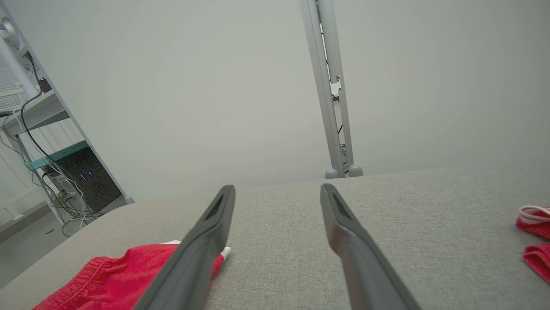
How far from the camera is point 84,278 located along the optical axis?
0.706 feet

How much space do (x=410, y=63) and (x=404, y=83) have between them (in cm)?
4.7

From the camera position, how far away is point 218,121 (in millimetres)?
683

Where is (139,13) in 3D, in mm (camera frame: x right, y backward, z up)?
(-386, -588, 415)

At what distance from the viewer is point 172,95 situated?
0.685 m

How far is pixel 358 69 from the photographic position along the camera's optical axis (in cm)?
51.4

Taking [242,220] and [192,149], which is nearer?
[242,220]

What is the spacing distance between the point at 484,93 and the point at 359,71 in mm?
278

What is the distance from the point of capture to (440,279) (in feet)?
0.557

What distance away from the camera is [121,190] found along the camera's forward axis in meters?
0.954

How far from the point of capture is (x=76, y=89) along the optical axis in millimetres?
770

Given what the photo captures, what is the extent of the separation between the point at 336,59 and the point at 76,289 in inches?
24.02

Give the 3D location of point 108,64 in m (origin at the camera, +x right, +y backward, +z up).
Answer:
(-0.554, -0.689, 0.310)

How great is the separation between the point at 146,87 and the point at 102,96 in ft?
0.684

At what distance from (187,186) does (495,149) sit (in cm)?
97.0

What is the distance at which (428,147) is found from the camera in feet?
1.785

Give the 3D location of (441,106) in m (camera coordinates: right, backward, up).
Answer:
(0.402, -0.494, 0.120)

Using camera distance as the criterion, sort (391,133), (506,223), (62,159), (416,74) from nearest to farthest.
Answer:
(506,223) → (416,74) → (391,133) → (62,159)

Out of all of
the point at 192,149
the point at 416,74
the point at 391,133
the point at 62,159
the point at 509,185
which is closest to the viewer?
the point at 509,185

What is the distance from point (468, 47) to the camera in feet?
1.398

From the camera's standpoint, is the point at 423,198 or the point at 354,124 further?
the point at 354,124

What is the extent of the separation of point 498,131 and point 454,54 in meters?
0.218

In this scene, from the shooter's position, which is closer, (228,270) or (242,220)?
(228,270)
